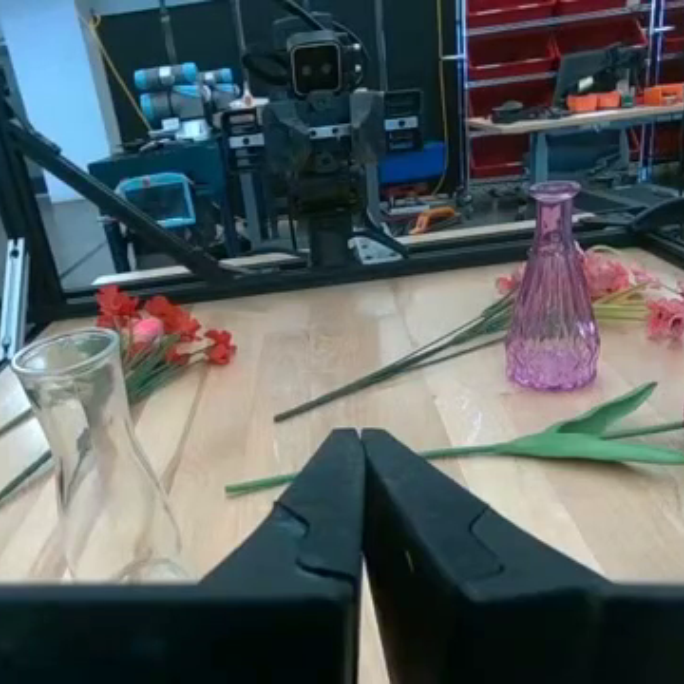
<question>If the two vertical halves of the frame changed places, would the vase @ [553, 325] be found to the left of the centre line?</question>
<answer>Yes</answer>
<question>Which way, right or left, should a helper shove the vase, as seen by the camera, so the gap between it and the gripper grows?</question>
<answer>Right</answer>
